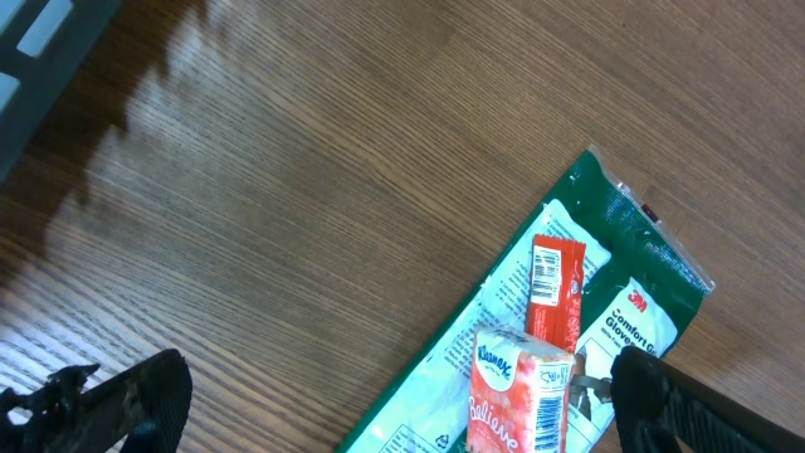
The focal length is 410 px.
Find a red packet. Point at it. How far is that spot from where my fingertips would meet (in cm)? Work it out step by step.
Where the fingertips would meet: pixel (399, 372), depth ~ 9.5 cm
Red packet: pixel (557, 269), depth ~ 23.3 cm
Ahead = object depth - fingertip depth = 23.3 - 9.5 = 13.8 cm
Right of the fingertips ~ 8.9 cm
Down from the fingertips ~ -0.9 cm
Straight-line distance = sqrt(ahead**2 + right**2 + down**2) = sqrt(13.8**2 + 8.9**2 + (-0.9)**2) = 16.4 cm
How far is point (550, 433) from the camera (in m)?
0.188
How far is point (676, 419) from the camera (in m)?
0.071
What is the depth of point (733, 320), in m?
0.290
